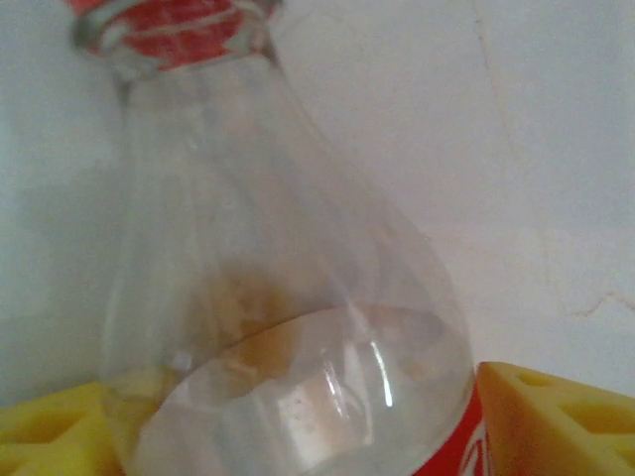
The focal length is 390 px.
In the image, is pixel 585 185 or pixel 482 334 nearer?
pixel 482 334

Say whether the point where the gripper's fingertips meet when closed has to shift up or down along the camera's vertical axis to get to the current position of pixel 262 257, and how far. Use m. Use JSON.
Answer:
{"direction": "up", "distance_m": 0.030}

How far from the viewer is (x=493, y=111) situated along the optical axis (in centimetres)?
13.6

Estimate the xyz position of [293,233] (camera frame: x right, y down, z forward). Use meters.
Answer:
(-0.006, -0.001, 0.101)

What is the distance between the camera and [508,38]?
137 mm

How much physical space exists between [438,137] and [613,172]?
104 mm

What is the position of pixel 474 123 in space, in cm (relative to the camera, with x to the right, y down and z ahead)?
(5.3, -3.9, 13.2)

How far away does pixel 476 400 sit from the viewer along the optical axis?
0.087m

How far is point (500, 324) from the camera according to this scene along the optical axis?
143 mm

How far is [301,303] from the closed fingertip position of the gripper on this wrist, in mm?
20

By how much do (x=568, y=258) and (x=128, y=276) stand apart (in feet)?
0.534

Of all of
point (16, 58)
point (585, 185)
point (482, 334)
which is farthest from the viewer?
point (585, 185)

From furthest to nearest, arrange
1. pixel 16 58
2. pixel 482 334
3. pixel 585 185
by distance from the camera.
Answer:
pixel 585 185 > pixel 482 334 > pixel 16 58

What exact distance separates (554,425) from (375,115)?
0.087 meters

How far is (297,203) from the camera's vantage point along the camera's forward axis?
3.99 inches

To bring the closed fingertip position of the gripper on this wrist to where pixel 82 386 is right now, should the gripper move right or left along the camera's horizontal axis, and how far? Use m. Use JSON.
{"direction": "left", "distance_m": 0.049}

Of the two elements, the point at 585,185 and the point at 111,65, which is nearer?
the point at 111,65

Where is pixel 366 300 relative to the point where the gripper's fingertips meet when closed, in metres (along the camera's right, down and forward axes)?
(0.012, -0.017, 0.017)

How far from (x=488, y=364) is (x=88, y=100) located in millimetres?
104

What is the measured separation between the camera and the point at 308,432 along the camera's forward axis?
0.066m

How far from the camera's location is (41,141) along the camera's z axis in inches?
3.09

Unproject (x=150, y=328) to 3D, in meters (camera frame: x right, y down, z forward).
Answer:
(-0.037, 0.020, 0.087)

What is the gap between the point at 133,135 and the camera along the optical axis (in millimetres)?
84

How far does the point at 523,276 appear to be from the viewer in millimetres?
147

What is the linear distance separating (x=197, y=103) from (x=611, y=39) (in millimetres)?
179

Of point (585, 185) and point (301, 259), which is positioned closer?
point (301, 259)

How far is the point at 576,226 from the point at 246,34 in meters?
0.149
